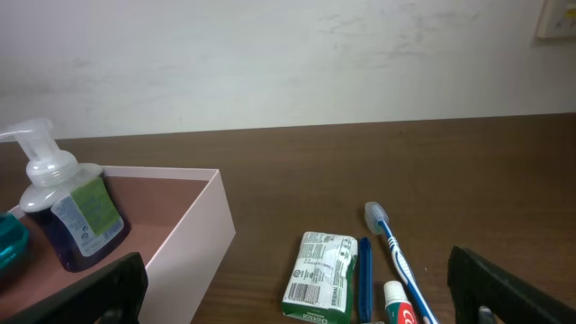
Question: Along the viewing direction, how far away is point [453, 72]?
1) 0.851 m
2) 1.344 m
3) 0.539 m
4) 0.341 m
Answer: 3

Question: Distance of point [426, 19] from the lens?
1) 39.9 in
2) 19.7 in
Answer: 2

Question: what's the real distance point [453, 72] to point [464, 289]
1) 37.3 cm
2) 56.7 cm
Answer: 2

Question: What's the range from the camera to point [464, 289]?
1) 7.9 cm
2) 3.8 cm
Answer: 1

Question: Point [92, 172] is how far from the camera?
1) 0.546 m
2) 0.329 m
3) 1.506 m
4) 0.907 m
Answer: 2

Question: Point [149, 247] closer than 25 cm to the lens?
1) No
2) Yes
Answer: 1

